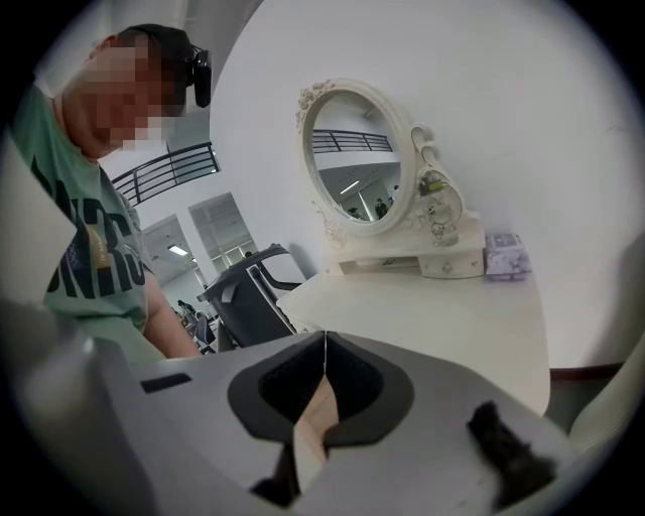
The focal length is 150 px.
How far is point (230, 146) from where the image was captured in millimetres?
1443

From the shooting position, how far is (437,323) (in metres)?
0.256

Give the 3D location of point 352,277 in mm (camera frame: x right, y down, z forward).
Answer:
(124, 87, 685)

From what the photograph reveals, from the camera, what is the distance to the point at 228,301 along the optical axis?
806 millimetres

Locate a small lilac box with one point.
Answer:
(507, 253)

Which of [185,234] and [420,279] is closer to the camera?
[420,279]

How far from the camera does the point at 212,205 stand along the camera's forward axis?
237.1 centimetres

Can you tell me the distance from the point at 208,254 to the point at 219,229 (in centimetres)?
173.2

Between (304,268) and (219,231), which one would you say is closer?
(304,268)

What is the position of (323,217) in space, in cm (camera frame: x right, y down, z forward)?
(-1.2, -23.1, 82.6)

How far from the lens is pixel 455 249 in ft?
0.974

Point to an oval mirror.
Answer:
(356, 161)

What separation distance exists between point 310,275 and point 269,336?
621 mm

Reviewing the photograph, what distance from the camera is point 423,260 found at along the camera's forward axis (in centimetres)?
38.7

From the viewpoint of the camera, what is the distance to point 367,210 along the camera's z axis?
64.0 cm

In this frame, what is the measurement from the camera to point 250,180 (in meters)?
1.417

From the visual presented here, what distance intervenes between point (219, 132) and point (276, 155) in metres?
1.782

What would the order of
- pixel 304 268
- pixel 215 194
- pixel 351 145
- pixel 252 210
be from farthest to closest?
pixel 215 194 > pixel 252 210 > pixel 304 268 > pixel 351 145

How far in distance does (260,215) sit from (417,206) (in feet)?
5.285
